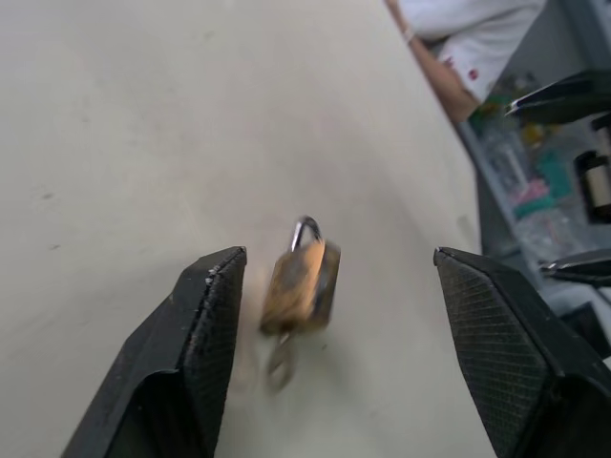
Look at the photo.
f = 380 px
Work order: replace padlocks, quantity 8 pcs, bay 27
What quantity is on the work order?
The work order lists a quantity of 8 pcs.
Report the depth value at the spot at pixel 40,322.
74 millimeters
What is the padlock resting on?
The padlock is on a pale, flat tabletop.
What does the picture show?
A small brass-coloured padlock with a key in it lies on a pale surface between two black gripper fingers, with part of a person's arm and some clutter in the background.
Find the distance between the key at 279,357 and the spot at pixel 478,354.
54 millimeters
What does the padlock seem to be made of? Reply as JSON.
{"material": "metal"}
Could you estimate how far the spot at pixel 478,354 is from the camera?
77 millimeters
